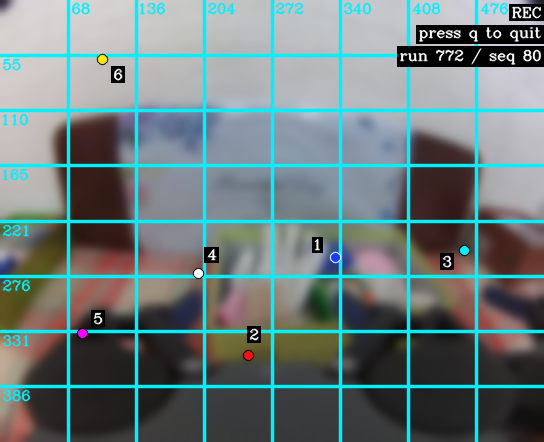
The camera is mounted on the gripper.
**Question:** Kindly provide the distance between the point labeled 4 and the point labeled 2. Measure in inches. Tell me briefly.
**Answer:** Around 7.6in, point to point.

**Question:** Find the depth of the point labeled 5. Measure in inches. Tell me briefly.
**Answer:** Around 2.6in.

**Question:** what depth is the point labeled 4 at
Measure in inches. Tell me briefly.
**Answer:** It's 15.4in away.

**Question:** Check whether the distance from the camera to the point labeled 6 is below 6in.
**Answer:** nope

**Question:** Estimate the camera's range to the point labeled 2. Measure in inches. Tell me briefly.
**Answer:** The camera is 9.0in from the point labeled 2.

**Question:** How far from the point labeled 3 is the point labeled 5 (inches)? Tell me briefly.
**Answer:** That's roughly 27.6in.

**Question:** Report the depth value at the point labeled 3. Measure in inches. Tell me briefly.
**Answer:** The point labeled 3 sits about 19.3in away.

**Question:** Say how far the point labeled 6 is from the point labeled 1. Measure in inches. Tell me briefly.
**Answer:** I get 19.2in.

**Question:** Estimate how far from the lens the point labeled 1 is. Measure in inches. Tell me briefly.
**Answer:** I'd say 12.5in.

